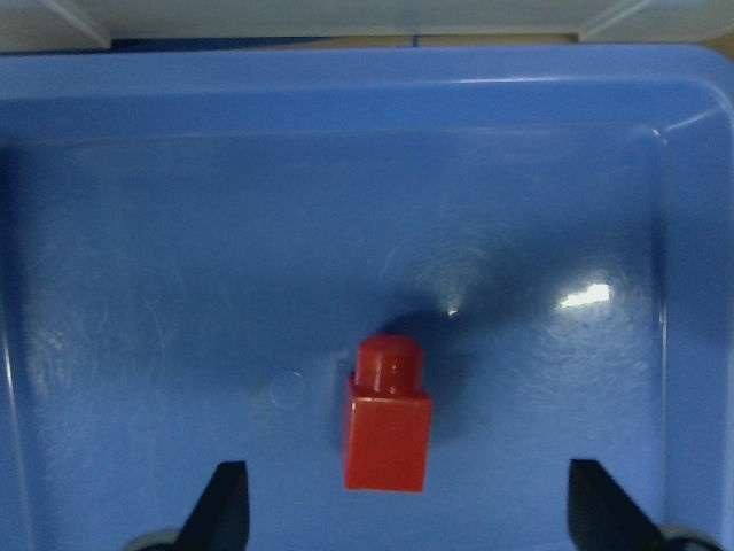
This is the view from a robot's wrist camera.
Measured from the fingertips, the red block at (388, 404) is 1.9 in away.
